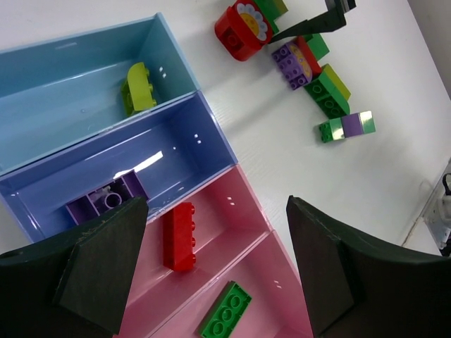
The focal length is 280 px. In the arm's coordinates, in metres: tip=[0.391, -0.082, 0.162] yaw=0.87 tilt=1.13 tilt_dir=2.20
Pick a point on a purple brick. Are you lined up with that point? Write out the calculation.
Purple brick: pixel (353, 128)
Spot straight below the gripper: (171, 210)
Error right in the image ≈ 0.268 m
Error up in the image ≈ 0.123 m
Image right, in the arm's axes = (cos(yaw), sin(yaw)) = (cos(0.87), sin(0.87)) = (0.645, 0.764)
Image up, in the arm's axes = (-sin(yaw), cos(yaw)) = (-0.764, 0.645)
Move = error right × image right + error up × image up = 0.268 × (0.645, 0.764) + 0.123 × (-0.764, 0.645) = (0.079, 0.284) m
Target = tip + move = (0.391, -0.082) + (0.079, 0.284) = (0.470, 0.202) m
Distance to move = √(0.079² + 0.284²) = 0.295 m
Lined up (within 0.02 m)? 0.295 ≥ 0.02, so no
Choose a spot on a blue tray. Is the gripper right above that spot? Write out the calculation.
Blue tray: pixel (176, 147)
Spot straight below the gripper: (171, 210)
Error right in the image ≈ 0.022 m
Error up in the image ≈ 0.073 m
Image right, in the arm's axes = (cos(yaw), sin(yaw)) = (cos(0.87), sin(0.87)) = (0.645, 0.764)
Image up, in the arm's axes = (-sin(yaw), cos(yaw)) = (-0.764, 0.645)
Move = error right × image right + error up × image up = 0.022 × (0.645, 0.764) + 0.073 × (-0.764, 0.645) = (-0.042, 0.064) m
Target = tip + move = (0.391, -0.082) + (-0.042, 0.064) = (0.349, -0.018) m
Distance to move = √((-0.042)² + 0.064²) = 0.077 m
Lined up (within 0.02 m)? 0.077 ≥ 0.02, so no
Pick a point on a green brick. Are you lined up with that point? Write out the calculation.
Green brick: pixel (220, 322)
Spot straight below the gripper: (171, 210)
Error right in the image ≈ 0.076 m
Error up in the image ≈ -0.113 m
Image right, in the arm's axes = (cos(yaw), sin(yaw)) = (cos(0.87), sin(0.87)) = (0.645, 0.764)
Image up, in the arm's axes = (-sin(yaw), cos(yaw)) = (-0.764, 0.645)
Move = error right × image right + error up × image up = 0.076 × (0.645, 0.764) + (-0.113) × (-0.764, 0.645) = (0.135, -0.015) m
Target = tip + move = (0.391, -0.082) + (0.135, -0.015) = (0.526, -0.097) m
Distance to move = √(0.135² + (-0.015)²) = 0.136 m
Lined up (within 0.02 m)? 0.136 ≥ 0.02, so no
